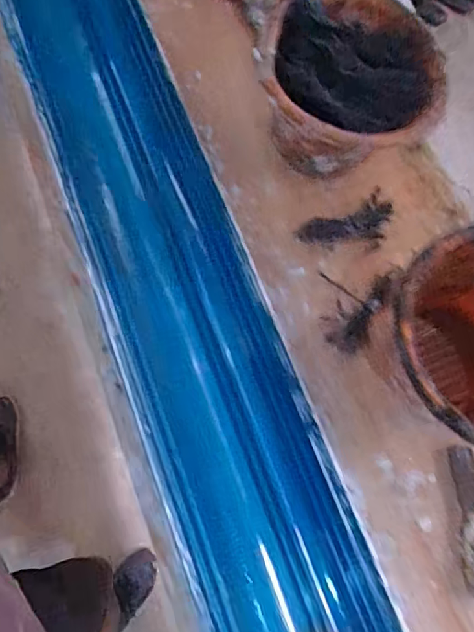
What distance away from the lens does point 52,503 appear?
1.351m

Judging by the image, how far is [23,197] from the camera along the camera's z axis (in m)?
1.535

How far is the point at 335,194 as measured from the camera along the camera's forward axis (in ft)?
2.441

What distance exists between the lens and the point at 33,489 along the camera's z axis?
135.8 centimetres

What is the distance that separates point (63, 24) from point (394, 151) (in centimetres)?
62.2

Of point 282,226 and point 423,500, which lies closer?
point 423,500

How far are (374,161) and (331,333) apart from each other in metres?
0.275

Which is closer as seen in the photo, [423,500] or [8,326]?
[423,500]

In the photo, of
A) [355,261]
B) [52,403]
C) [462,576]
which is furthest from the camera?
[52,403]

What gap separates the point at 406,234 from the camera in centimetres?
76.2

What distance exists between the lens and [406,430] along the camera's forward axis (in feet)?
2.135

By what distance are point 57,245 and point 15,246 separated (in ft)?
0.533

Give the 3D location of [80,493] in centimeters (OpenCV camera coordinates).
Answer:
(-42.6, 48.5, 136.7)

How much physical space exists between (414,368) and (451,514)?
248 mm

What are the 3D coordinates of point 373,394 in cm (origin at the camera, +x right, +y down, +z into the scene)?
(17.9, 10.2, 66.1)

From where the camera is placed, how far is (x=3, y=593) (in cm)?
52.3

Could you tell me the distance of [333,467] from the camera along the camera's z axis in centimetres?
58.2

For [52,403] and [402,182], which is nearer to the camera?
[402,182]

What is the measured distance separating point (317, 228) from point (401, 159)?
18.4 centimetres

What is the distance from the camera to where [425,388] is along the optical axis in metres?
0.507

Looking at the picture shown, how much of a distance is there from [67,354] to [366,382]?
3.521 ft

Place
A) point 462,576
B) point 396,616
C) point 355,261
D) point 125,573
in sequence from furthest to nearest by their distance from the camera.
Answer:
point 125,573 > point 355,261 > point 462,576 > point 396,616

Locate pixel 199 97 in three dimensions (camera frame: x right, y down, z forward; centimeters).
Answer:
(-6.0, -34.5, 78.5)
